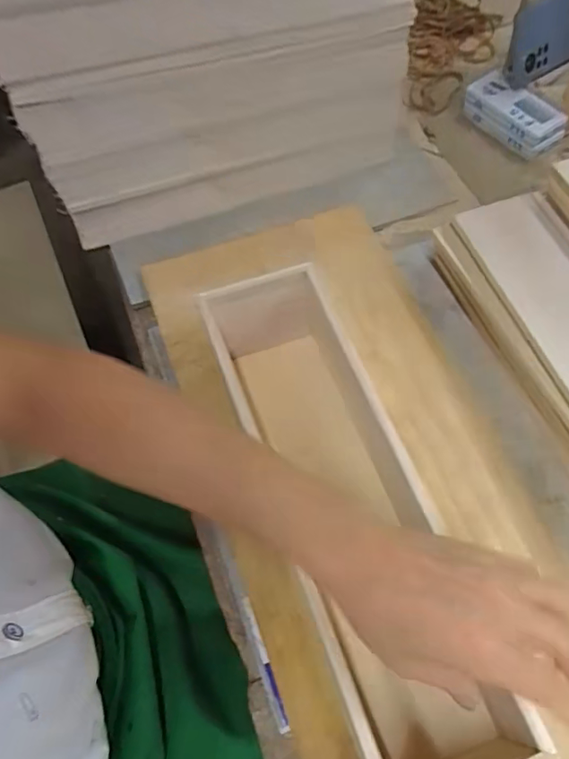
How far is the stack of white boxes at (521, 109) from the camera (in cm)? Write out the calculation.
Endpoints: (466, 86), (557, 143)
Physical size ≈ 13.6 cm
Size in pixels = √((557 − 466)² + (143 − 86)²) = 107 px
Focal length ≈ 510 px
Depth = focal length × physical size / size in pixels = 510 × 13.6 / 107 = 64.8 cm
